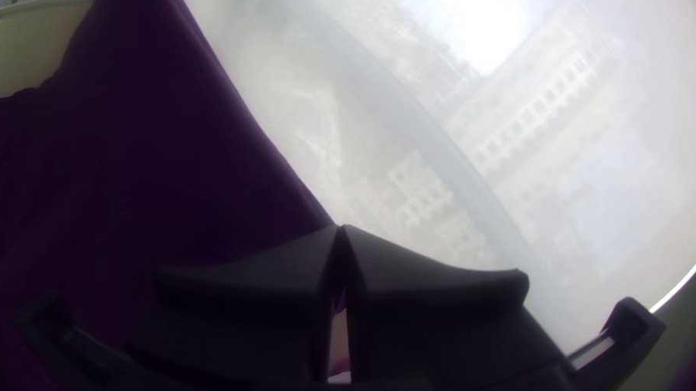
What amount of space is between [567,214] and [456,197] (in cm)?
24.4

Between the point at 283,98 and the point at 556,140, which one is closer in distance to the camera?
the point at 556,140

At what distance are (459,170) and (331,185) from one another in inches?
11.24

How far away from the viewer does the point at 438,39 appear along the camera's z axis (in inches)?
15.85

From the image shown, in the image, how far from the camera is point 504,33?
340mm

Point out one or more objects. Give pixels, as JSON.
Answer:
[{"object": "shirt", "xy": [142, 163]}]

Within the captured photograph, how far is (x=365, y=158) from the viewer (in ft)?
1.837

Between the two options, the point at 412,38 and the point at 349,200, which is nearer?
the point at 412,38

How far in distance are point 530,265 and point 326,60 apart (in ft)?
2.070

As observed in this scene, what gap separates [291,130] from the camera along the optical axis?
0.619 m

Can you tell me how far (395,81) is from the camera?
477 mm

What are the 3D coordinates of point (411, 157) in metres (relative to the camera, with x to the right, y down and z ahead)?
(0.127, -0.074, 0.519)

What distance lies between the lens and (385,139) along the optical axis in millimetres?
529

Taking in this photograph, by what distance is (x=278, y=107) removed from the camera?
0.618 m

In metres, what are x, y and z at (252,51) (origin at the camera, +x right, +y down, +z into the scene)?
(-0.256, -0.380, 0.600)

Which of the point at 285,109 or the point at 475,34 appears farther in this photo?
the point at 285,109

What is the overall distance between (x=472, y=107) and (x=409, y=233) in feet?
0.962

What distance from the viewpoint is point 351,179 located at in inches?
23.16
